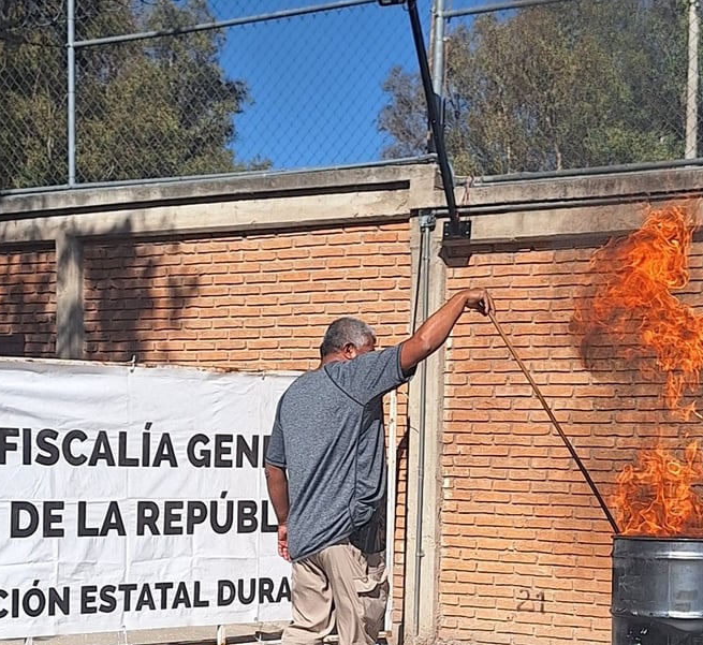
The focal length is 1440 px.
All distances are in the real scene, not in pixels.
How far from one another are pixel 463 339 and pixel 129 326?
2954 mm

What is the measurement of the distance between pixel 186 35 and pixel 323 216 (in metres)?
2.31

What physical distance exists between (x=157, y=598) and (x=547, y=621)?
2.60 meters

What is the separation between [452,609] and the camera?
1002 centimetres

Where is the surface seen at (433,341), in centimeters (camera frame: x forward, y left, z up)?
(658, -37, -9)

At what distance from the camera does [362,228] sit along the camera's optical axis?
10473mm

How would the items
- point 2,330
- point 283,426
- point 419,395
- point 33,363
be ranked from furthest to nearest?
point 2,330, point 419,395, point 33,363, point 283,426

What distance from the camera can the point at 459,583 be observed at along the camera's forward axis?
1000 centimetres

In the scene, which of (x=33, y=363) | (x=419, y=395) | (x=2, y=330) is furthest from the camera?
(x=2, y=330)

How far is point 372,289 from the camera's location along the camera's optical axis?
34.2ft

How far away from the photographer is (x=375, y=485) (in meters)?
6.89

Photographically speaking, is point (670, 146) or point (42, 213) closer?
point (670, 146)

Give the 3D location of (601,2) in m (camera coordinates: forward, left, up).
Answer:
(10.07, -1.73, 2.21)

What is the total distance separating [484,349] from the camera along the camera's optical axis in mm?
10001

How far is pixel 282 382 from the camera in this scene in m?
9.90

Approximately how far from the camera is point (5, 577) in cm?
844

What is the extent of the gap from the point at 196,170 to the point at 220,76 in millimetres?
896

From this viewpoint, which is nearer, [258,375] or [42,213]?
[258,375]

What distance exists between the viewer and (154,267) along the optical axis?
11435 millimetres

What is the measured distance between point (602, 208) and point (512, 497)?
6.68 ft

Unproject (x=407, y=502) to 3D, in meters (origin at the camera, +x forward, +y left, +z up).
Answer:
(10.19, -0.39, -1.27)

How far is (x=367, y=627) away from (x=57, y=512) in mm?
2658

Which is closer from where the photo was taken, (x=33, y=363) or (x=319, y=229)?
(x=33, y=363)
